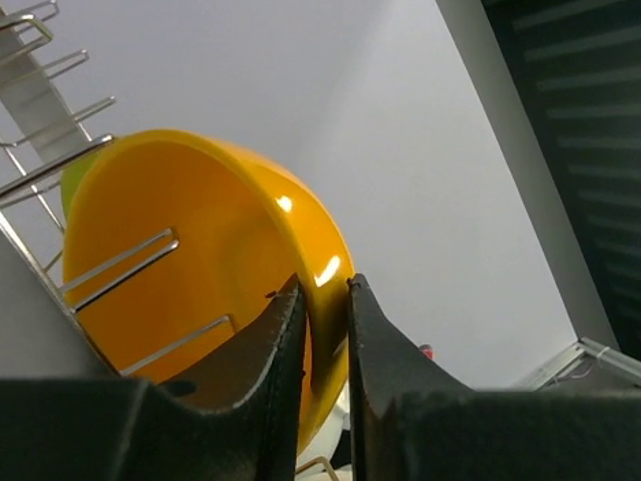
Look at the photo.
[INFO] closer to viewer the spot at (193, 7) vs the spot at (473, 58): The spot at (193, 7).
[INFO] the spot at (331, 245) / the spot at (567, 386) distance: 1.139 m.
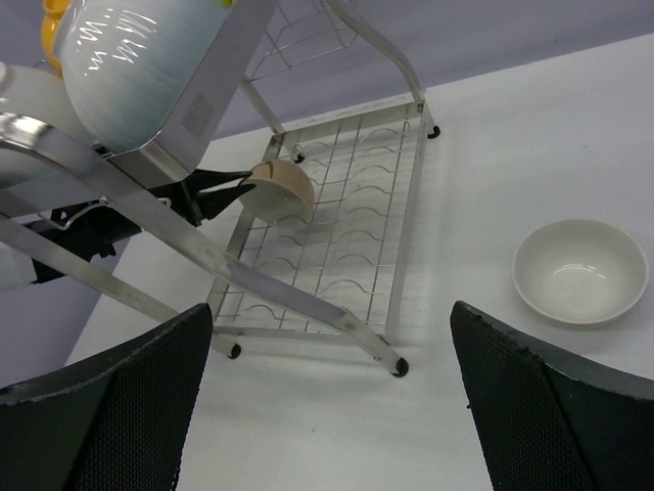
[INFO] closer to viewer the spot at (432, 416) vs the spot at (460, 25): The spot at (432, 416).
[INFO] the spot at (304, 363) / the spot at (406, 67) distance: 0.427 m.
